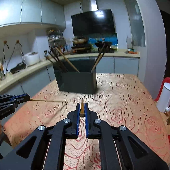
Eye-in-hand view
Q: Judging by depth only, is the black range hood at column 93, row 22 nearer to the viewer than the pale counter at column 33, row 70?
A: No.
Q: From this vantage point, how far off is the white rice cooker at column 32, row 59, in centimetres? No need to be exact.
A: 98 centimetres or so.
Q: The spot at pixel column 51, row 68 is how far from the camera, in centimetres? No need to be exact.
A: About 103 centimetres.
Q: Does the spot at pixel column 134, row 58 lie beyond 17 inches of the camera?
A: Yes.
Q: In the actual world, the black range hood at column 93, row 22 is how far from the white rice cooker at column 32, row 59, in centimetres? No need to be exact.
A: Straight line: 129 centimetres.
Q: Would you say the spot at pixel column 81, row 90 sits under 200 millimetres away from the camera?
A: No.
